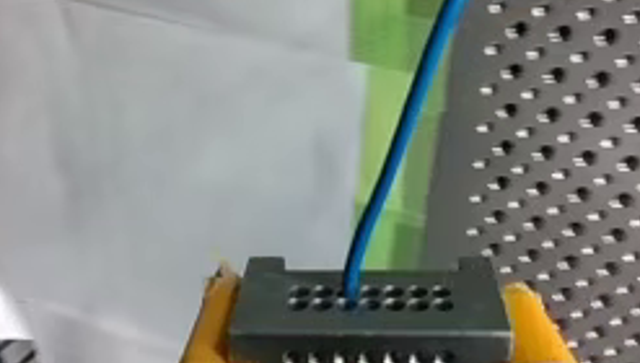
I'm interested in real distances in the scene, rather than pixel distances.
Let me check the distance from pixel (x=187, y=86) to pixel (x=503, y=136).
18.3 centimetres
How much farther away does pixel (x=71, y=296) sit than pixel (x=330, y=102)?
17.3 centimetres
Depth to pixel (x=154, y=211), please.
51.0 centimetres
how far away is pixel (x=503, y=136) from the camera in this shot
38.7 centimetres
